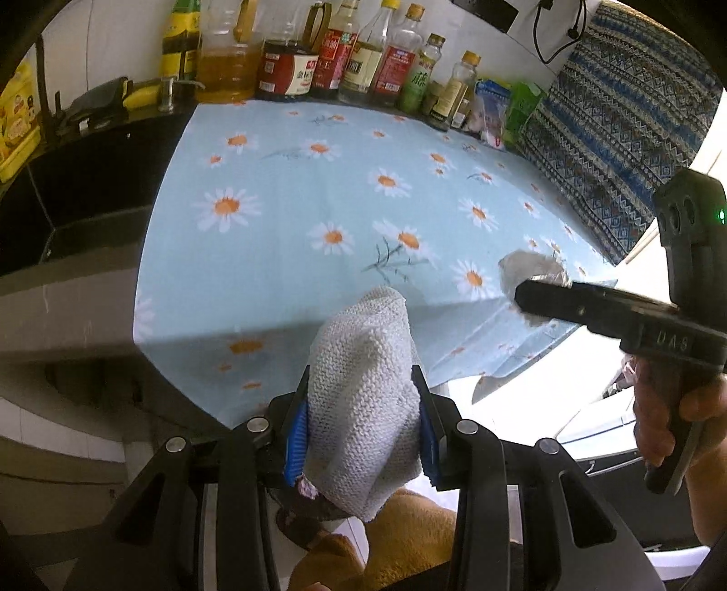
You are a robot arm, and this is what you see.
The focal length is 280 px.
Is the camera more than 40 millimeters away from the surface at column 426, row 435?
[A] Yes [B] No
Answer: [A] Yes
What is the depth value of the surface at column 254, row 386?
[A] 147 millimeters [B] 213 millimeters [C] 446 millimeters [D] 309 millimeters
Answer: [D] 309 millimeters
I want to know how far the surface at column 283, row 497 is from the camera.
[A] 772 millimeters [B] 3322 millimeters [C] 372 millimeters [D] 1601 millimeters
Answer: [C] 372 millimeters
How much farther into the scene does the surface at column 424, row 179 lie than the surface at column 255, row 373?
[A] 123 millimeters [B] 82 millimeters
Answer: [B] 82 millimeters
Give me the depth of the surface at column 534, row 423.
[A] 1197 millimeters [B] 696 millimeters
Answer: [A] 1197 millimeters
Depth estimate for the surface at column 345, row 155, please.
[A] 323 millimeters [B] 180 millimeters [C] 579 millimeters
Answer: [A] 323 millimeters
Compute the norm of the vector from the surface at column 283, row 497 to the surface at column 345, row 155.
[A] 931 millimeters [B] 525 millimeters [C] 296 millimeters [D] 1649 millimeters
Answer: [B] 525 millimeters
